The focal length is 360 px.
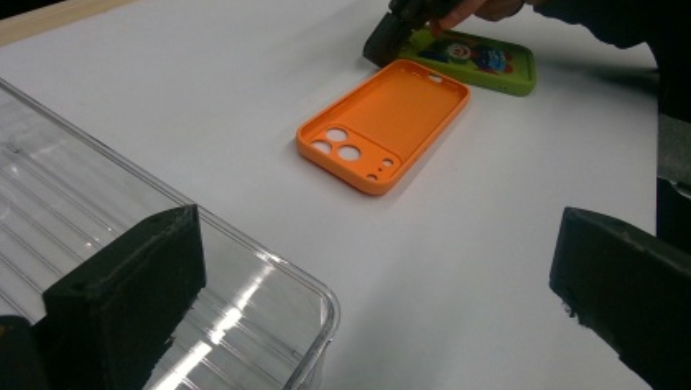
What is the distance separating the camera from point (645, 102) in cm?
33.5

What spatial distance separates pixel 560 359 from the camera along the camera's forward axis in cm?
17.7

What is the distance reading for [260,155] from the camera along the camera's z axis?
0.245 metres

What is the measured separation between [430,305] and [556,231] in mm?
106

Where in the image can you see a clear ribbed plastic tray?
(79, 198)

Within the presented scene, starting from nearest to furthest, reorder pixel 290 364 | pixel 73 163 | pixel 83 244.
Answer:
1. pixel 290 364
2. pixel 83 244
3. pixel 73 163

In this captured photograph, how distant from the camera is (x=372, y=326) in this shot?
178mm

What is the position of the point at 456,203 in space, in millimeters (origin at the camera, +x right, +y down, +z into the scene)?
(73, 5, 234)

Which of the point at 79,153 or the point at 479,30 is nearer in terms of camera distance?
the point at 79,153

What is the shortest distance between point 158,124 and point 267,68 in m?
0.105

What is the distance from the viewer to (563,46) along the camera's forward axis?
0.390 meters

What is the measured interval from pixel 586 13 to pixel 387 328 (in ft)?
1.091

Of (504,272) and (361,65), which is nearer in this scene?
(504,272)

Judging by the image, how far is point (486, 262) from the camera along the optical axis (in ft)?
0.683

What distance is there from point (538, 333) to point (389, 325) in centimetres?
7.9

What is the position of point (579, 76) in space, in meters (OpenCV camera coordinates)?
(0.234, -0.118, 0.353)

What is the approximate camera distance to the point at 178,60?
12.14 inches

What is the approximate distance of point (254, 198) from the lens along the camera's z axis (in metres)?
0.221
